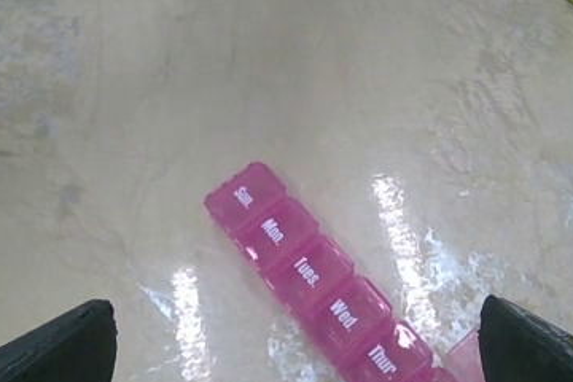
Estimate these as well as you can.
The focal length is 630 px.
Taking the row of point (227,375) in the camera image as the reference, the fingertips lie above it.
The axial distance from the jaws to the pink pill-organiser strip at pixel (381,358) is 58 mm.
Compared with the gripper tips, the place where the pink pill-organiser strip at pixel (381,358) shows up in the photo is lower.
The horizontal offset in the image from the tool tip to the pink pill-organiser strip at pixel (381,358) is 38 mm right.
